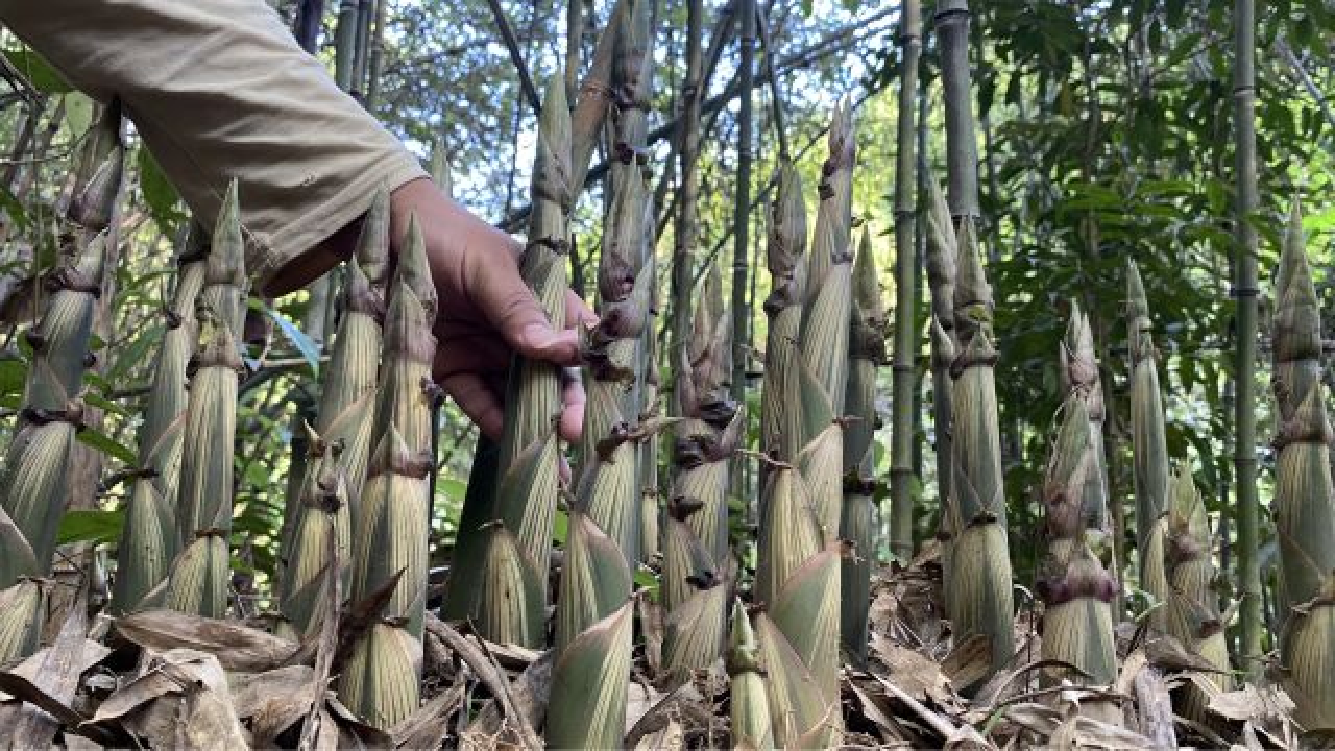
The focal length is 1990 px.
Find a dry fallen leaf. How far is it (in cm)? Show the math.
Location: (207, 639)
Edge pixels: (117, 622), (293, 653)
Size in the image = √((293 - 117)² + (653 - 622)²) = 179 px
True size ≈ 8.4 cm
Depth = focal length · true size / size in the image = 1990 · 8.4 / 179 = 93.4 cm
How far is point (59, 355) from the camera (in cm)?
98.2
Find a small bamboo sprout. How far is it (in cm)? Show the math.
Location: (524, 434)
Edge pixels: (499, 639), (557, 76)
Size in the image = √((557 - 499)² + (639 - 76)²) = 566 px
True size ≈ 28.2 cm
Depth = focal length · true size / size in the image = 1990 · 28.2 / 566 = 99.1 cm
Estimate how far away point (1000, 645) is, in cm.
104.7
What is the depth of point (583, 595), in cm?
88.8
